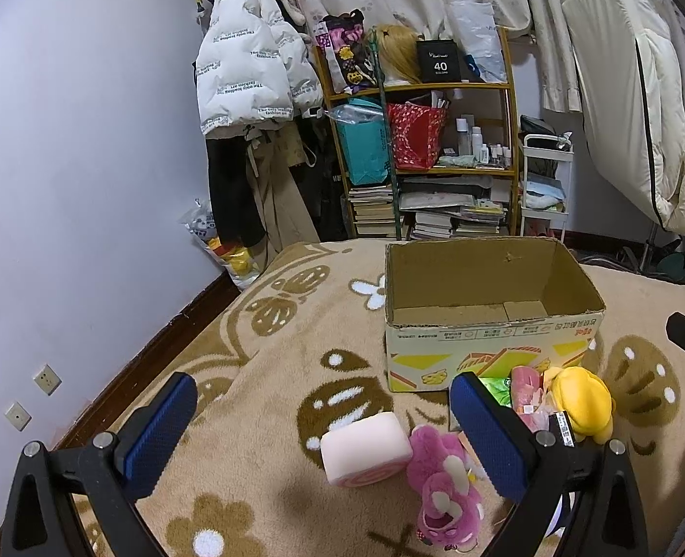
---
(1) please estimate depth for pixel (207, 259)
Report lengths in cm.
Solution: 125.9
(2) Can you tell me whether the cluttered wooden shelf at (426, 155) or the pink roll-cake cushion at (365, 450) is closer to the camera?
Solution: pink roll-cake cushion
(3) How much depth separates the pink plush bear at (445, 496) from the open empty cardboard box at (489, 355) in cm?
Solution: 9.8
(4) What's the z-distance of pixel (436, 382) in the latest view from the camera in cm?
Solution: 30.0
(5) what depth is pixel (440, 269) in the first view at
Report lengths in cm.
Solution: 37.8
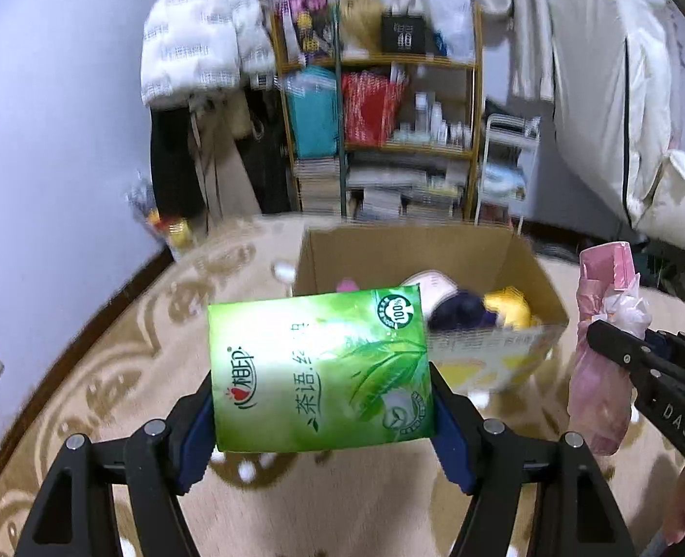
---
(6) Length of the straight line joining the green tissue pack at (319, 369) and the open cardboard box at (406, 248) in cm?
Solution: 25.8
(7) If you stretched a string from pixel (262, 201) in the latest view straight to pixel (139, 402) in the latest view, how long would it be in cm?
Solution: 105.4
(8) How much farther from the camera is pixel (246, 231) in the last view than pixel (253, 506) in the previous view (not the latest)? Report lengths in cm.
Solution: 34.8
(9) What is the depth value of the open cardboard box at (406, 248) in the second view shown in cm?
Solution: 32.6
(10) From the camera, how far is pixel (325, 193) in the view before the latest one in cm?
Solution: 126.4
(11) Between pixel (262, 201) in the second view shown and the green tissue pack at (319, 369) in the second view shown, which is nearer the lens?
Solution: green tissue pack at (319, 369) in the second view shown
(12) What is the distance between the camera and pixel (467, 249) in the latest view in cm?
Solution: 32.5
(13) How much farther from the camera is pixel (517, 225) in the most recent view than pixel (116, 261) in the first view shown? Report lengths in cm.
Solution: 37.8
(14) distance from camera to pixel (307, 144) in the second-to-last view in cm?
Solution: 117.4
